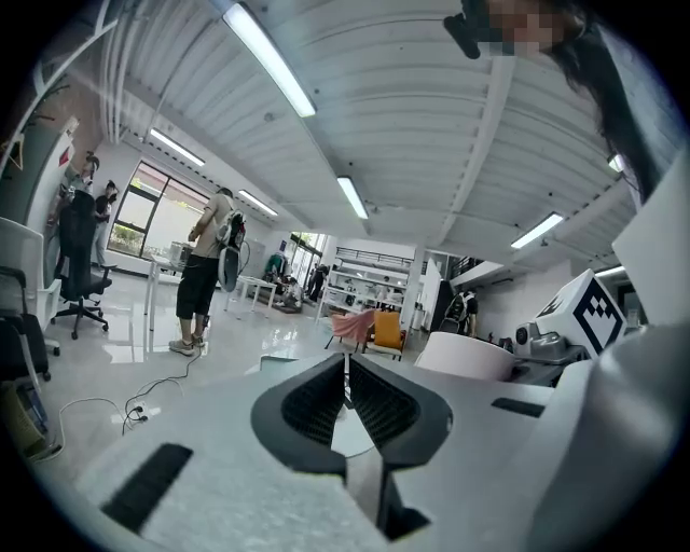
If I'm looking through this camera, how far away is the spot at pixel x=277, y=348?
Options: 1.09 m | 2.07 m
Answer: 2.07 m
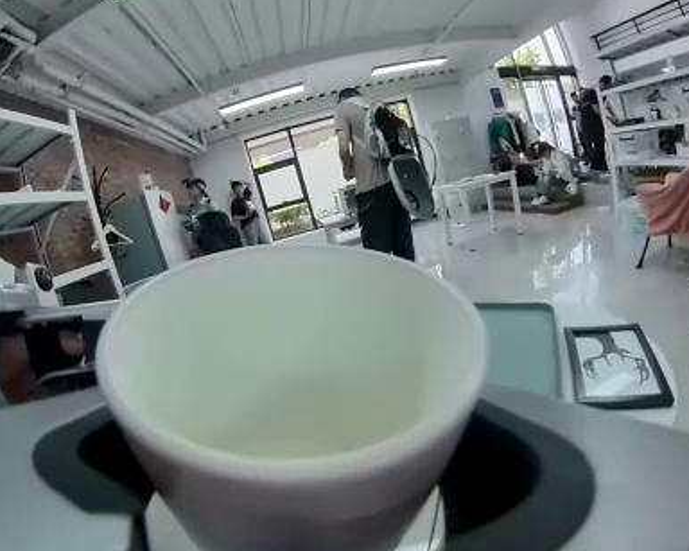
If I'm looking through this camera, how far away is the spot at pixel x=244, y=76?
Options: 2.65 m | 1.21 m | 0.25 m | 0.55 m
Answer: 2.65 m
